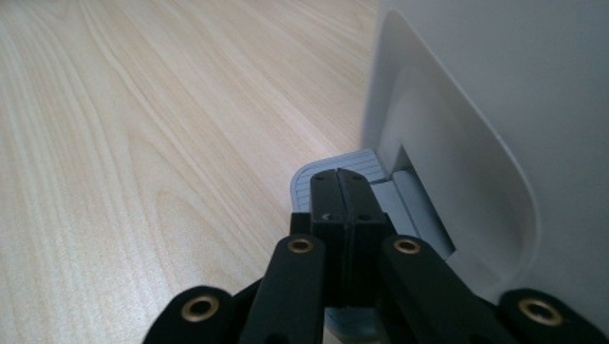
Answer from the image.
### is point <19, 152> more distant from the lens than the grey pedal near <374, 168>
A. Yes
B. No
A

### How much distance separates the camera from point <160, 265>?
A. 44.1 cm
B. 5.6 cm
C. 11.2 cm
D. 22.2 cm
C

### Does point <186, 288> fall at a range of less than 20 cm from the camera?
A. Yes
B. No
A

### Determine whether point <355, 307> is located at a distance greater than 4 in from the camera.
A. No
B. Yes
A

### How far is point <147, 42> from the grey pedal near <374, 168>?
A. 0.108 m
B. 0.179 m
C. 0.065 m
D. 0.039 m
B

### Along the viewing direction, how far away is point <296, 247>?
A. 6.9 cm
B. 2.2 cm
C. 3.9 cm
A

